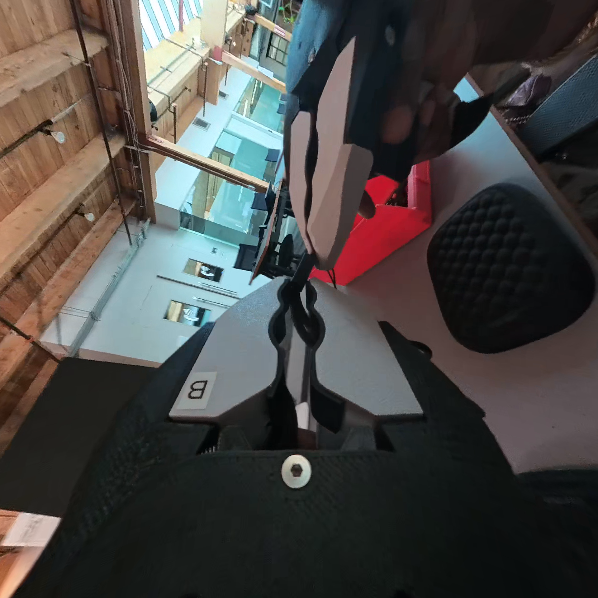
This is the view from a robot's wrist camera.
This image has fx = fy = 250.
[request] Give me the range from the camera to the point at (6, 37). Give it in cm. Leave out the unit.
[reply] 228.7
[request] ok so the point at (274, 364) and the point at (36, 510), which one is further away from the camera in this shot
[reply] point at (36, 510)
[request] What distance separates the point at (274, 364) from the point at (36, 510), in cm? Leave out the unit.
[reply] 72.1
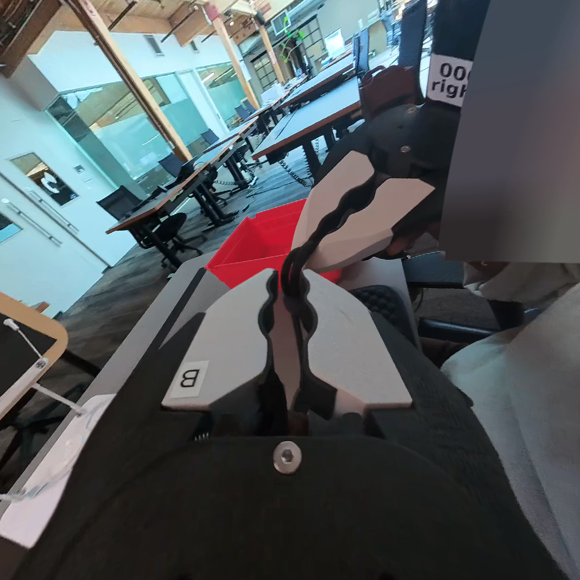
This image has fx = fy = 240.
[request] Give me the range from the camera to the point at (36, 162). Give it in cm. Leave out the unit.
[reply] 393.1
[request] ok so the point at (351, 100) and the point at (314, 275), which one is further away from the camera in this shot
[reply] point at (351, 100)
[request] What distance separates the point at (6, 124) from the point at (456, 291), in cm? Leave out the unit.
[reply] 622.4
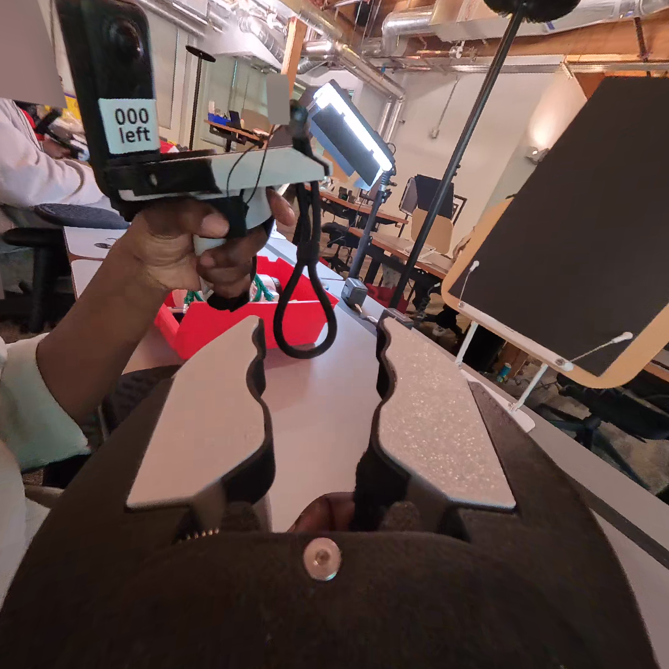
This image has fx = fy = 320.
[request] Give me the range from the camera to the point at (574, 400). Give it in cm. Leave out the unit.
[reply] 279.4
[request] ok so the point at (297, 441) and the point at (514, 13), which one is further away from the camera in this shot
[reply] point at (514, 13)
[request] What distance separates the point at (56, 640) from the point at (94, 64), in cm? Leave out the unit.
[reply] 25.6
